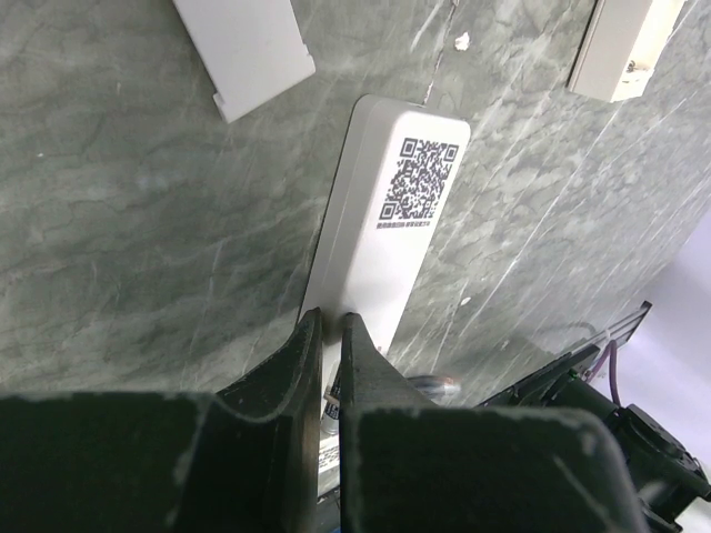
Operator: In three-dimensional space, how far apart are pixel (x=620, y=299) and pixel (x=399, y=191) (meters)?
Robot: Roughly 0.490 metres
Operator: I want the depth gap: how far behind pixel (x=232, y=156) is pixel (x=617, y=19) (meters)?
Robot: Roughly 0.055 metres
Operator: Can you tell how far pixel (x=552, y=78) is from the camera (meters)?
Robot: Roughly 0.182 metres
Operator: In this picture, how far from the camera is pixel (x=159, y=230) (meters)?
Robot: Roughly 0.111 metres
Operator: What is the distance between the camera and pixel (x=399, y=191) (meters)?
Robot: Roughly 0.130 metres
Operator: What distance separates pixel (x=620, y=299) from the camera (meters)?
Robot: Roughly 0.511 metres
